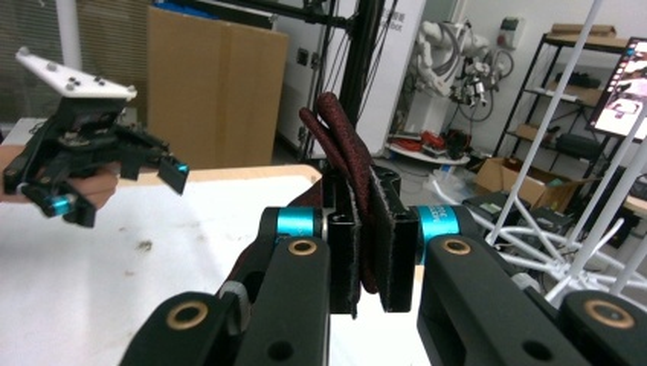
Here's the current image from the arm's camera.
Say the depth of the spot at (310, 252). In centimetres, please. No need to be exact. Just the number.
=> 7
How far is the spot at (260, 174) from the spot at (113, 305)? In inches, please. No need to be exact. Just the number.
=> 17
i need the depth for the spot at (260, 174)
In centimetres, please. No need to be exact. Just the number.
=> 76
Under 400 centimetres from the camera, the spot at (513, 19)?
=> yep
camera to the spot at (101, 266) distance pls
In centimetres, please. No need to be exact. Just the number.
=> 40
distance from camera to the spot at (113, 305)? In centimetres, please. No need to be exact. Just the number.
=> 36
